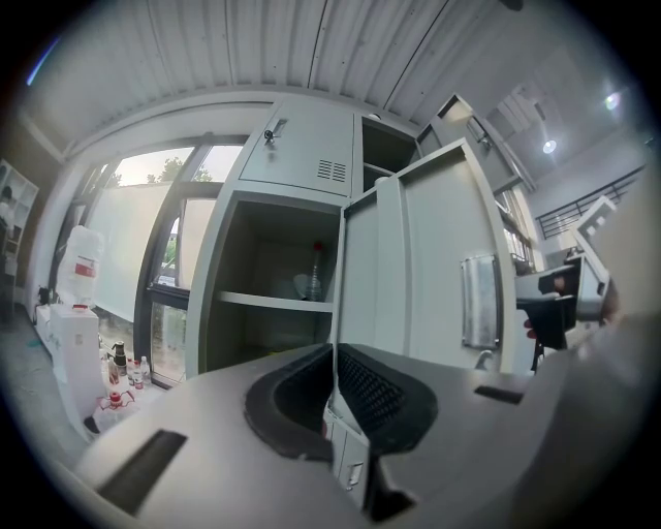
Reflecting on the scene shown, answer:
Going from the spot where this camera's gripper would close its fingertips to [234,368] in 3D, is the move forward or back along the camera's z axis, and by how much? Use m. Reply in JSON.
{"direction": "back", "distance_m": 0.047}

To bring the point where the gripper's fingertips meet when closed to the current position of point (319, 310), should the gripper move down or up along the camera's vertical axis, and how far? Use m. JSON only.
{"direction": "down", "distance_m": 0.041}

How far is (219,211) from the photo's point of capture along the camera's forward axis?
268mm

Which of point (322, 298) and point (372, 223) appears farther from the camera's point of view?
point (322, 298)

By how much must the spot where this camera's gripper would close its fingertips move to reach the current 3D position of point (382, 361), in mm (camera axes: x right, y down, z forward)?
(19, -2, -35)

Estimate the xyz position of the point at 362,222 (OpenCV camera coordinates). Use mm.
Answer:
(57, -84, 288)

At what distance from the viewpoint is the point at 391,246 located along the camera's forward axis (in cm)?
20.5

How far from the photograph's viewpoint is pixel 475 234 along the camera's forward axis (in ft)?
0.417

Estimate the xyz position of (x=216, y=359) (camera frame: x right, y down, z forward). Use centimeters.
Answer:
(-25.5, 20.5, 26.8)

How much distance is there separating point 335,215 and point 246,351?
552mm

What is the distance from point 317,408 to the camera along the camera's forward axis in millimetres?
79

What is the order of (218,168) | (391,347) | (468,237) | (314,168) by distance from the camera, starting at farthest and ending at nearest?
(218,168) → (314,168) → (391,347) → (468,237)

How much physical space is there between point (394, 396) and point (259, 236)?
622 mm

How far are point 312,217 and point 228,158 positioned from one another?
4.742 ft

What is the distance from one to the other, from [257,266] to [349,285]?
19.25 inches

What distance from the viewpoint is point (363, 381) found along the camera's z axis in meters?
0.074

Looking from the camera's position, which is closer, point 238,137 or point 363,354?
point 363,354

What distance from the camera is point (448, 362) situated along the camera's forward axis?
12.4cm

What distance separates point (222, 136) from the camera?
1.097 m

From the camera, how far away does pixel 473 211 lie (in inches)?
5.10

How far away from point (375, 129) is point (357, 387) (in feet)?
2.428

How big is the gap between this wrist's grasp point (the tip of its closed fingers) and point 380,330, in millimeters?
105

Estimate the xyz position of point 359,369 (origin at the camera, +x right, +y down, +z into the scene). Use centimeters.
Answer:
(1.6, 5.7, 7.7)

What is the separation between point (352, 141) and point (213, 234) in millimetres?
451

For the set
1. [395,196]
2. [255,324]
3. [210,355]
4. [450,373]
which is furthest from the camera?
[255,324]

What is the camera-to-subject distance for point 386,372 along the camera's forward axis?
0.207 feet

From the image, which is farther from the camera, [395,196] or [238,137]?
[238,137]
